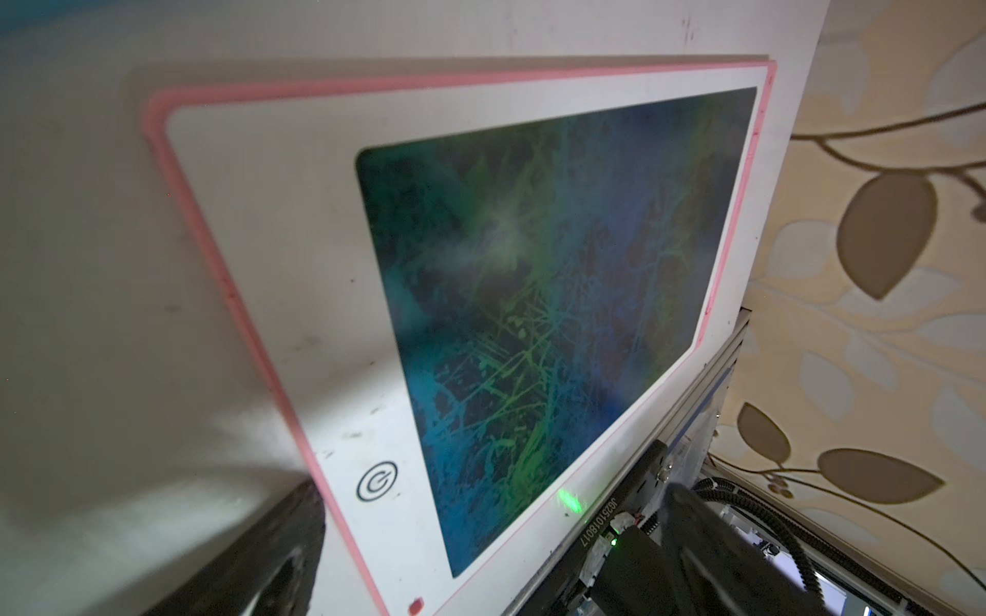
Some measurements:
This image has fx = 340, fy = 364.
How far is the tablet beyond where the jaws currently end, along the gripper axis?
0.033 meters
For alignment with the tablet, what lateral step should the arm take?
0.007 meters left
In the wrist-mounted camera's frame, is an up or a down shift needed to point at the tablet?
Up
